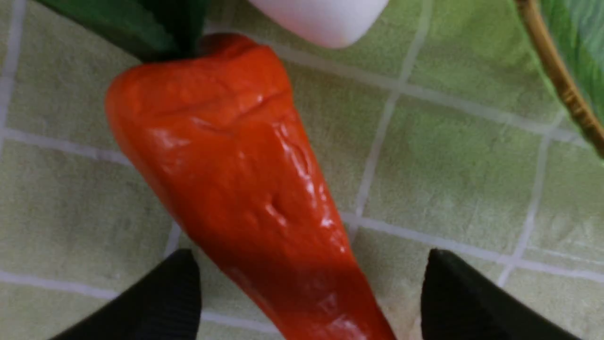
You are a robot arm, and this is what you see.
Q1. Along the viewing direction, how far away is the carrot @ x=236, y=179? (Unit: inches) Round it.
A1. Roughly 3 in from the viewpoint.

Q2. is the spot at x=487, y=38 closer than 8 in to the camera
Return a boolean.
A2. true

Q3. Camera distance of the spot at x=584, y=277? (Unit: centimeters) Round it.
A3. About 14 cm.

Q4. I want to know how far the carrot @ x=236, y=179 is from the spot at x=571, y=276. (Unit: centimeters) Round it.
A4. Estimated: 12 cm.

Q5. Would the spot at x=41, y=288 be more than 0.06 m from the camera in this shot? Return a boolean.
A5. true

